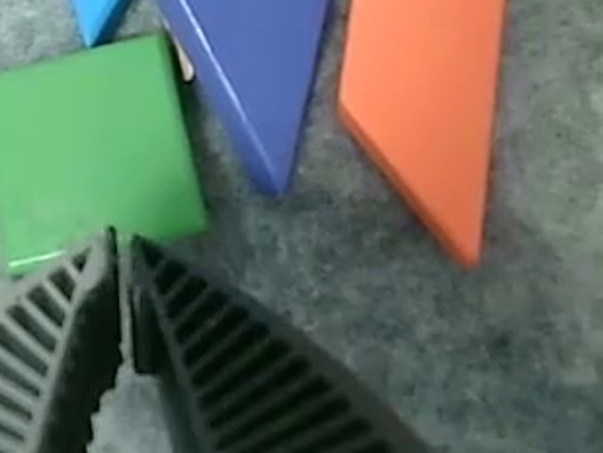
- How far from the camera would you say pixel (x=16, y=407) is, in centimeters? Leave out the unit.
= 9
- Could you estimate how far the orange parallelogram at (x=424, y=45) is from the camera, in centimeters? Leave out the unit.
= 15
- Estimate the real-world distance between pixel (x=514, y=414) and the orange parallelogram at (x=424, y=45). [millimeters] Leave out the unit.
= 61
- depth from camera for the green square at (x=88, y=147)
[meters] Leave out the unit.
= 0.14
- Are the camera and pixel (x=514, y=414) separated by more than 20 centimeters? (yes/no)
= no
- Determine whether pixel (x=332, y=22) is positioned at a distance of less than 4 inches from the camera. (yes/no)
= no
